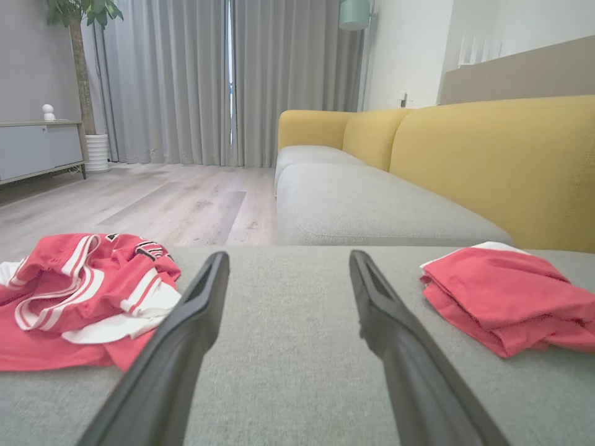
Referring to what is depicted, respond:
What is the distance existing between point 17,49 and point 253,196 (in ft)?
7.126

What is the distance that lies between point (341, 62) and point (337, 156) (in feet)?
6.610

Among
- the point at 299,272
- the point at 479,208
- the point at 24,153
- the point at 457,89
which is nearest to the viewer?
the point at 299,272

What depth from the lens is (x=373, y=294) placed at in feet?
0.263

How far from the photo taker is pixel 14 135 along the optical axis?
1833mm

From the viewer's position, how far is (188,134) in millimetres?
3608

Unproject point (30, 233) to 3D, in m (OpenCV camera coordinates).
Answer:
(-1.337, 0.053, 1.437)

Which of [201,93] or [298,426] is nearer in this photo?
[298,426]

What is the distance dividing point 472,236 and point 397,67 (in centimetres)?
220.4

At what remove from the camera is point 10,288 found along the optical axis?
29.3 centimetres

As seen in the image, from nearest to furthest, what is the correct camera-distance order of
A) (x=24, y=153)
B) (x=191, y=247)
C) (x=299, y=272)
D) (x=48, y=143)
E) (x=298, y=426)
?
(x=298, y=426) → (x=299, y=272) → (x=191, y=247) → (x=24, y=153) → (x=48, y=143)

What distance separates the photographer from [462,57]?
1753 mm

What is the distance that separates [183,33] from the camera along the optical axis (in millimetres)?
3301

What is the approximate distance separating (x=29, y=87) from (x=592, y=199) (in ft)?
11.413

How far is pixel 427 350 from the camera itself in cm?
6.5

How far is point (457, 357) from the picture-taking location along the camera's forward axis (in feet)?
0.864

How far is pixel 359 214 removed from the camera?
2.505 feet

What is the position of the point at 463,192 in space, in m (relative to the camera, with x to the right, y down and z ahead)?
(0.560, -0.103, 1.040)

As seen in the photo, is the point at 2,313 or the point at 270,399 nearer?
the point at 270,399

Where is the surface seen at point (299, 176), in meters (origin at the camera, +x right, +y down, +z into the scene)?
(0.006, -0.196, 1.287)

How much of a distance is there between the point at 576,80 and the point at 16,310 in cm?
148.2

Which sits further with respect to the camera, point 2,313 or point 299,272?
point 299,272

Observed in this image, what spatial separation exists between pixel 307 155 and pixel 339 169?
0.676m
